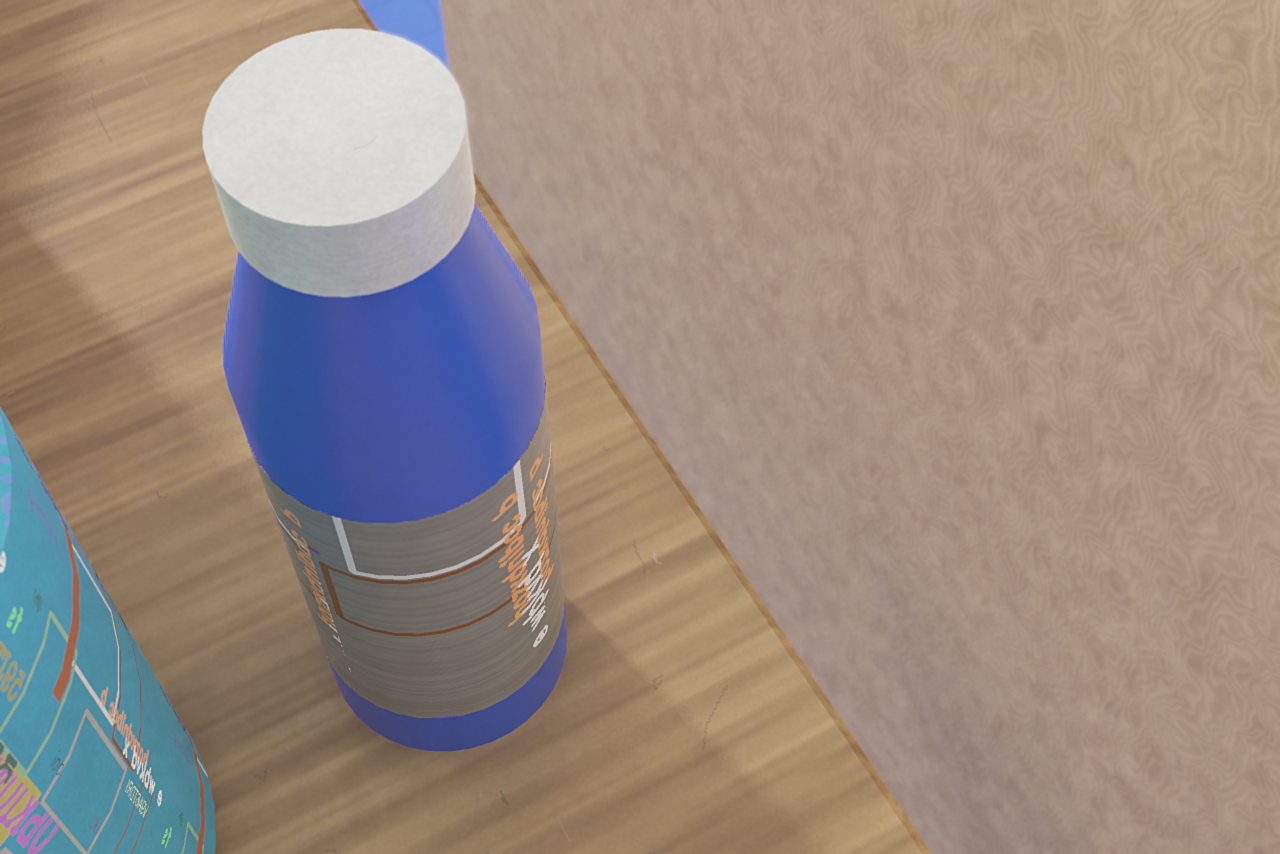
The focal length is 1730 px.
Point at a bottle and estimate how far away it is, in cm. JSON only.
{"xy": [390, 385], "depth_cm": 21.3}
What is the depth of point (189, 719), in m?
0.306
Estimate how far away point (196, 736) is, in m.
0.304
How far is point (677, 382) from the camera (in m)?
1.117
